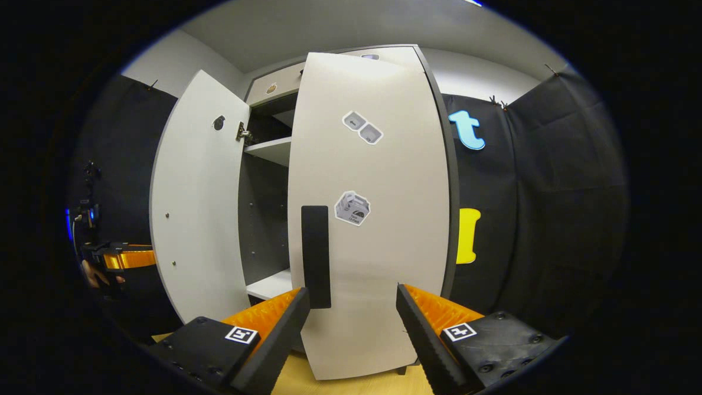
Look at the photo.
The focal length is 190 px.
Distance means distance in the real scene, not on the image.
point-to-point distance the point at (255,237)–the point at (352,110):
0.45 metres
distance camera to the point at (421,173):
0.29 metres
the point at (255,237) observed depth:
0.48 metres
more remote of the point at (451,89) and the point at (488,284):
The point at (451,89)
